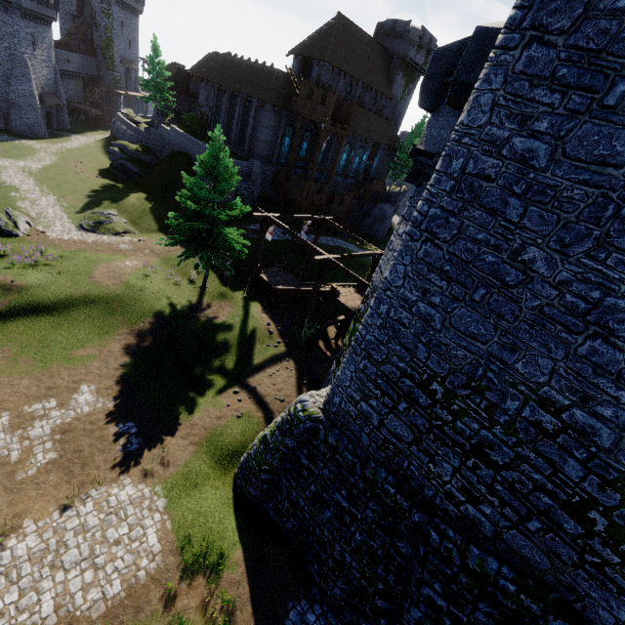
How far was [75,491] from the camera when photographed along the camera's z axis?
11242 millimetres

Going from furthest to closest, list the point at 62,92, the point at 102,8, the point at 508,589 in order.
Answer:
the point at 102,8, the point at 62,92, the point at 508,589

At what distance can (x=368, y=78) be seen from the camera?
43188mm

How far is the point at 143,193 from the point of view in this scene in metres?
36.3

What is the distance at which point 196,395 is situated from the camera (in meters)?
16.6

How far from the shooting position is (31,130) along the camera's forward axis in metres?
43.4

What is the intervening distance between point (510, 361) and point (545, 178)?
3473mm

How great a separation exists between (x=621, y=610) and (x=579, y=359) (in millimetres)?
4839

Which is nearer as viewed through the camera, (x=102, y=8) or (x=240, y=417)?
(x=240, y=417)

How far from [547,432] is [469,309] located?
279 cm

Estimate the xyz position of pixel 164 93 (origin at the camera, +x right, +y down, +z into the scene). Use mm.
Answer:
(-19426, -28786, 41031)

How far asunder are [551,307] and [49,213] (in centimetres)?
3691

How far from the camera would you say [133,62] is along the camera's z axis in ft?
219

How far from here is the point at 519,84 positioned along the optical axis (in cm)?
547

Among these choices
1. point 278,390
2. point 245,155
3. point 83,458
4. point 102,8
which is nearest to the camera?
point 83,458

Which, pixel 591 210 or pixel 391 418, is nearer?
pixel 591 210

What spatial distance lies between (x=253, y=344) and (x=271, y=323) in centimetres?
279

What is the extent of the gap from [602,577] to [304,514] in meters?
7.94

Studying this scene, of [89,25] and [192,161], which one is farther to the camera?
[89,25]

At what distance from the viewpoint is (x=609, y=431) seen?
216 inches

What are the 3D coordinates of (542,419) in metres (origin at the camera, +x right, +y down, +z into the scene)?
(4.54, 2.11, 6.16)

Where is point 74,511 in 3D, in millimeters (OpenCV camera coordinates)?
(-8097, 6767, 10641)

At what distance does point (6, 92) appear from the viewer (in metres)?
41.3
